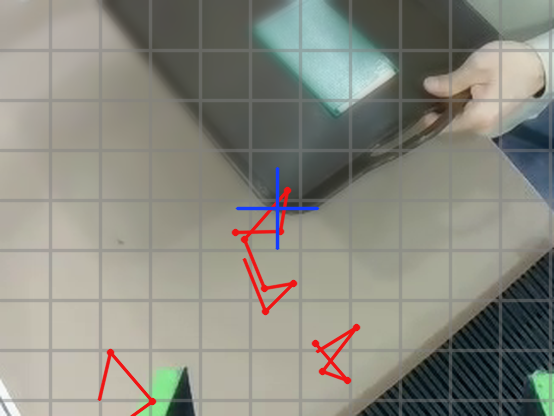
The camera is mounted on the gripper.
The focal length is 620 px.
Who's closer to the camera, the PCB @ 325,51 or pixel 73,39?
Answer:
the PCB @ 325,51
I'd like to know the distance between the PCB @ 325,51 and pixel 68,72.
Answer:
33.6 centimeters
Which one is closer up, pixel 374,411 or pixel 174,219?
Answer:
pixel 374,411
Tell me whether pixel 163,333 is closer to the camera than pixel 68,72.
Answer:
yes
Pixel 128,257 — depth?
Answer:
62.1 centimeters
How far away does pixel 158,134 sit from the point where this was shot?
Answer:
67.2 centimeters
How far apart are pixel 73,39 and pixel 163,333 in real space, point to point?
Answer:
38.3 centimeters
